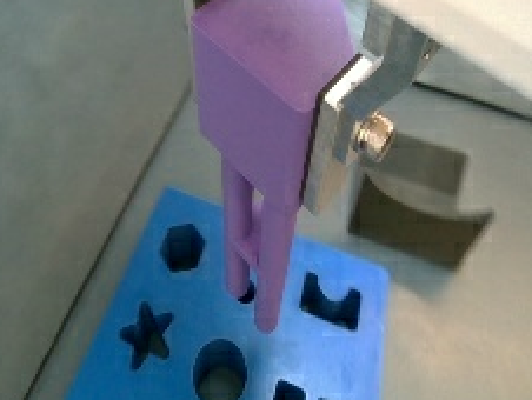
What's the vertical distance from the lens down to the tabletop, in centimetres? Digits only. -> 33.8
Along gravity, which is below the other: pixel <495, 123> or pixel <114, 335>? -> pixel <495, 123>
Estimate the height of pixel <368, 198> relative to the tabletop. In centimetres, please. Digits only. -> 4.9
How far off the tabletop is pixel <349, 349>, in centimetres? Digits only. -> 4.9
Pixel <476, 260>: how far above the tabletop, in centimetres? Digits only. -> 0.0
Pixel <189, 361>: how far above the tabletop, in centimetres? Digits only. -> 4.9
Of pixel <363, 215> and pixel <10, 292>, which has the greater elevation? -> pixel <10, 292>
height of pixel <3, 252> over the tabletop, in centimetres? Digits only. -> 6.8
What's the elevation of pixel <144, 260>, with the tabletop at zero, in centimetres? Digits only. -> 4.8
